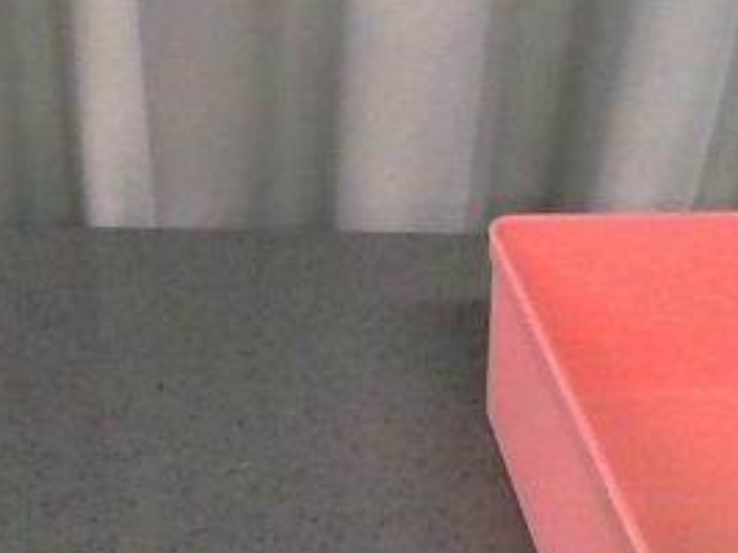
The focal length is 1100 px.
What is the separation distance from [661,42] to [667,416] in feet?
0.742

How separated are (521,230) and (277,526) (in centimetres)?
17.6

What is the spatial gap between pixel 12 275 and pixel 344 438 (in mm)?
239

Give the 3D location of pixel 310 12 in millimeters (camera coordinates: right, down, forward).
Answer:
(-35, -159, 652)

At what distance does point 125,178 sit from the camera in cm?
67.4

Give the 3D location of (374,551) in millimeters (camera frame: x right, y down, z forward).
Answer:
(1, 115, 475)

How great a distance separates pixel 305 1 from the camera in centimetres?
64.8

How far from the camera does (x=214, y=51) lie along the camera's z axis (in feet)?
2.113

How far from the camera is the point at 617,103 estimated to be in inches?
27.21

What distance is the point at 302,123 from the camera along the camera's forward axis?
69.6 cm

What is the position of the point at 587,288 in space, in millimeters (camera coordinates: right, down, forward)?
(104, 5, 549)

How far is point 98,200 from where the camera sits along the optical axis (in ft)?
2.256

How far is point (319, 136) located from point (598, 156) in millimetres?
178

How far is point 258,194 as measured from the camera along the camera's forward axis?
720mm

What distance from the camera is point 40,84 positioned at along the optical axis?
672mm

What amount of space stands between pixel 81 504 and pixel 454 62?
0.333 meters

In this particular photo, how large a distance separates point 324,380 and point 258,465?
7.3 cm

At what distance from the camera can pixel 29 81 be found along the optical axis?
66.9cm
